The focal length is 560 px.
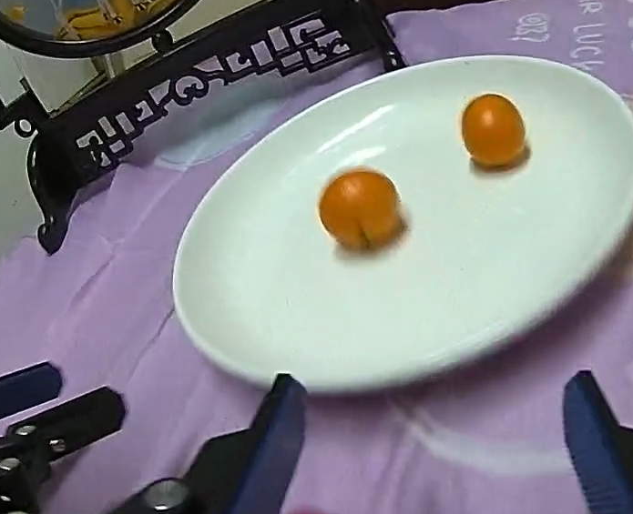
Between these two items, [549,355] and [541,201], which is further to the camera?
[541,201]

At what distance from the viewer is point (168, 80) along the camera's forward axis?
503 mm

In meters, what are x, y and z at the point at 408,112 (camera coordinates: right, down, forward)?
(0.060, -0.098, 0.366)

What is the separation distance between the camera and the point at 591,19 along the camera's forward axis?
15.68 inches

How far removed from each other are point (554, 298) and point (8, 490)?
0.194m

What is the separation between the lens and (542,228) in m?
0.249

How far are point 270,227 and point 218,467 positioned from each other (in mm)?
261

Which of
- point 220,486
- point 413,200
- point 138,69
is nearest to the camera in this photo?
point 220,486

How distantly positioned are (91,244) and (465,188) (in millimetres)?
347

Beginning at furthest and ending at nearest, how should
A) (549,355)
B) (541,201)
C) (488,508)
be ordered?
(541,201) → (549,355) → (488,508)

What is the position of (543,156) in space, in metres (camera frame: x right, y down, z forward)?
(0.122, -0.055, 0.283)

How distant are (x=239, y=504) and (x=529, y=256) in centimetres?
19.5

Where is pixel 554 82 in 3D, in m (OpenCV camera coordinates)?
(0.136, -0.103, 0.295)

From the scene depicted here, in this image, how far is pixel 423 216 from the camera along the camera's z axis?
0.973 feet

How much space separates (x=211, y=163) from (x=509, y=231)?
303 mm

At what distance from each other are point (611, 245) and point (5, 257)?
60.6 cm

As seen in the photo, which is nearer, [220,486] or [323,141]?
[220,486]

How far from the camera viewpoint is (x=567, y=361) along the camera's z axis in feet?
0.655

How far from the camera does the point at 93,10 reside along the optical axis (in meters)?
0.446

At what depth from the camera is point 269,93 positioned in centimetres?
52.5

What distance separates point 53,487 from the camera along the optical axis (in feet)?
0.903

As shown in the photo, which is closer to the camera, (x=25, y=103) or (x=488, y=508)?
(x=488, y=508)

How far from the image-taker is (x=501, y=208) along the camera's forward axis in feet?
0.896
